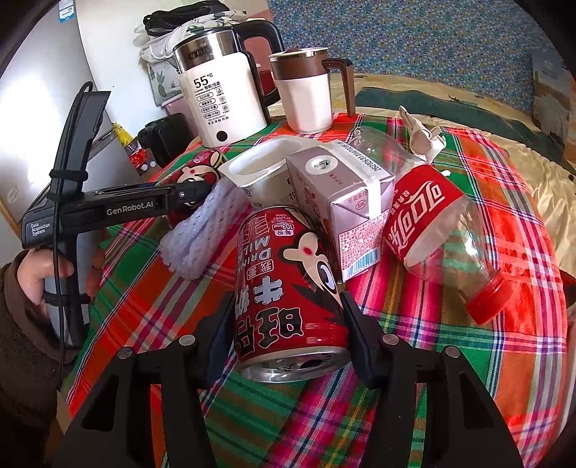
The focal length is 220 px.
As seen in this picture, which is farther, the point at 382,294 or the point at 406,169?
the point at 382,294

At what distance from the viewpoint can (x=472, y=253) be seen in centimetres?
8.9

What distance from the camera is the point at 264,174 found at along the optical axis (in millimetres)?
120

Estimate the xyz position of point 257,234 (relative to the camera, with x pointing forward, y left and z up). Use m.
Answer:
(0.112, 0.015, 0.004)

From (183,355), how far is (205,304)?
8.6 cm

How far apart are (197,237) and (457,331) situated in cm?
18.8

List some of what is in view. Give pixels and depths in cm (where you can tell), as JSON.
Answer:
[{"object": "clear cola bottle", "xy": [432, 223]}, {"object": "pale milk carton", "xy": [353, 205], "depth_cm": 9.1}, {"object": "crumpled wrapper", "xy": [425, 139], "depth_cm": 18.3}, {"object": "white yogurt cup", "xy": [266, 166]}, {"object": "white foam net sleeve", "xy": [202, 230]}]

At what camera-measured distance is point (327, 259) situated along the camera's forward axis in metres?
0.111

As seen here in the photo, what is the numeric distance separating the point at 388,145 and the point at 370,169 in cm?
4.7

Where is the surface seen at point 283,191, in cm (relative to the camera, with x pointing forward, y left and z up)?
(13.3, 0.2, 3.1)

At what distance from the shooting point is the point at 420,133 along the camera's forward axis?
7.23 inches

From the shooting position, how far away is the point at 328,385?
9.9 cm

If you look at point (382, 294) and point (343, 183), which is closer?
point (343, 183)

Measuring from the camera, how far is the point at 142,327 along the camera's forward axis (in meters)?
0.142

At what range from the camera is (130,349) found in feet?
0.207

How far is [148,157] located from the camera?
943mm

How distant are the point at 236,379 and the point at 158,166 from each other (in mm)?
1203

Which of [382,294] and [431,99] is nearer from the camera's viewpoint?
[382,294]
